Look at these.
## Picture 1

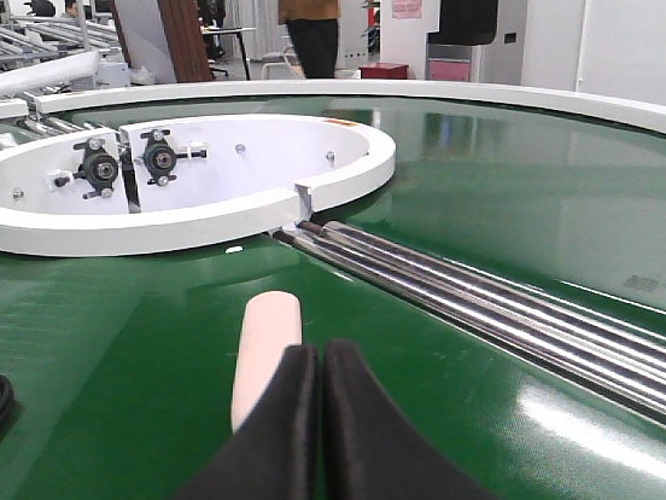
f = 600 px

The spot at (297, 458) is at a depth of 0.13 m.
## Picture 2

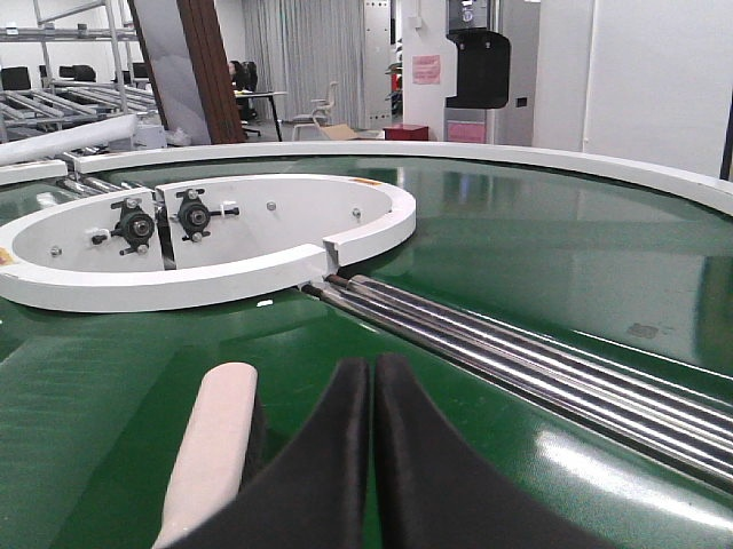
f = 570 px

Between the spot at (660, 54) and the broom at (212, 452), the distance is 3.52 m.
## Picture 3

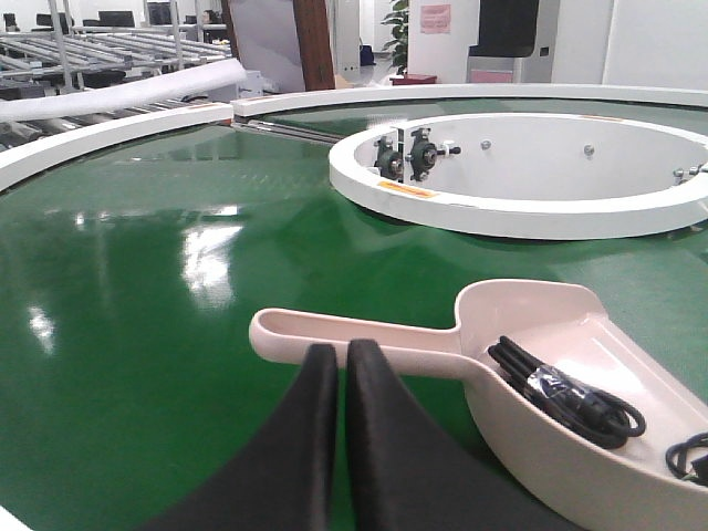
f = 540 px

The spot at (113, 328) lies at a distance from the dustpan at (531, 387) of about 0.33 m.
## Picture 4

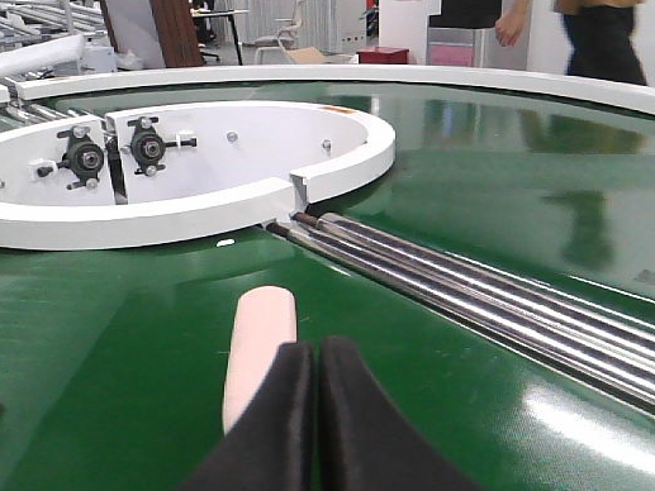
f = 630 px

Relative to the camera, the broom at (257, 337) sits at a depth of 0.36 m.
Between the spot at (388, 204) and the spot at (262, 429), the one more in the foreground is the spot at (262, 429).
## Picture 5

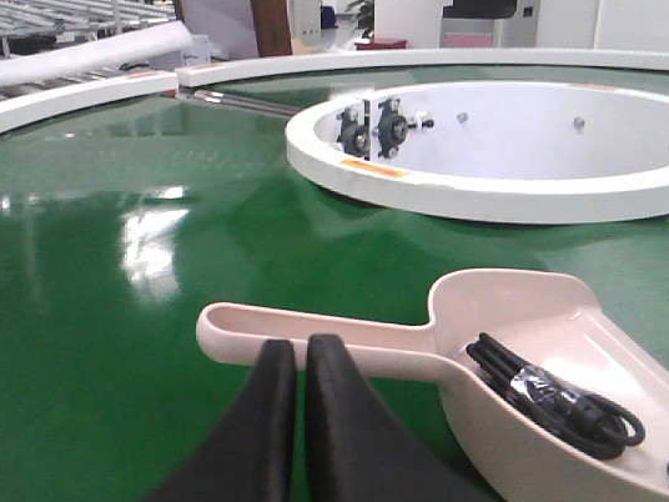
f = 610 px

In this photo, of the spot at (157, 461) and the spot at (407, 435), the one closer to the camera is the spot at (407, 435).
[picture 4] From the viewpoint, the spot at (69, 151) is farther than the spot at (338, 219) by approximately 0.32 m.
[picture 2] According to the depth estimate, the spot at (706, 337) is 0.53 m from the camera.
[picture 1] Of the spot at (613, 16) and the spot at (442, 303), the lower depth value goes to the spot at (442, 303).
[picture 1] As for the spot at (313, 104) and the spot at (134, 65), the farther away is the spot at (134, 65).
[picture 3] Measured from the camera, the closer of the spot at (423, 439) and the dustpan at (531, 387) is the spot at (423, 439).
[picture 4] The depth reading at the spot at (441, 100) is 1.34 m.
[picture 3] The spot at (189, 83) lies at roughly 1.74 m from the camera.
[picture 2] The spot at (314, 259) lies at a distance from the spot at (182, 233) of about 0.54 m.
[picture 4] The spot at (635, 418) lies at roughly 0.38 m from the camera.
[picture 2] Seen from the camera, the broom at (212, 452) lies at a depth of 0.31 m.
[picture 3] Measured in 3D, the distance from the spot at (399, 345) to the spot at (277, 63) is 1.94 m.
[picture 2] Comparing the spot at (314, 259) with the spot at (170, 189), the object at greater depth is the spot at (170, 189).
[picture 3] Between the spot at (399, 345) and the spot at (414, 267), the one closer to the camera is the spot at (399, 345).
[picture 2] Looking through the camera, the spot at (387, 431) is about 0.09 m away.
